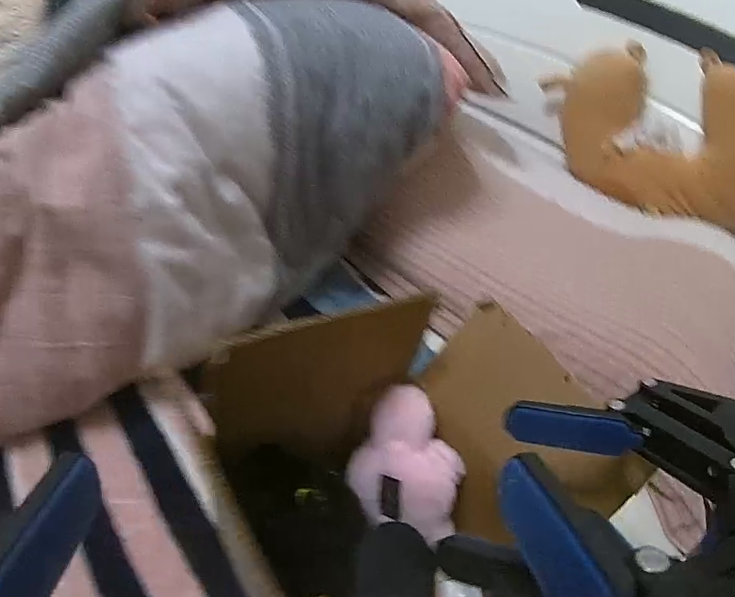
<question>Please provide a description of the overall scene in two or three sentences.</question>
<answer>An open cardboard box containing a pink plush toy and a dark object rests on what appears to be a bed. Bulky fabric bedding and a tan, curved plush item lie around it. Black gripper parts with blue pads are visible along the lower edges of the view.</answer>
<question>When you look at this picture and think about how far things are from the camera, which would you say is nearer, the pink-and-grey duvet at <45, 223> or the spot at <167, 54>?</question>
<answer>The pink-and-grey duvet at <45, 223>.</answer>
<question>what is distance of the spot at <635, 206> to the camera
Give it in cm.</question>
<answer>66.3 centimetres.</answer>
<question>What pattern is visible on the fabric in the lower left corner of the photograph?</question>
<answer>The fabric bears broad stripes in pink, dark navy and white.</answer>
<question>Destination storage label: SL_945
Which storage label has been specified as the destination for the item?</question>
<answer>SL_945</answer>
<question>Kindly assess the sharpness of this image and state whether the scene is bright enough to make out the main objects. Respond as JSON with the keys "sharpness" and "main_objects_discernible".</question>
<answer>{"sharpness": "blurry", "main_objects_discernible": true}</answer>
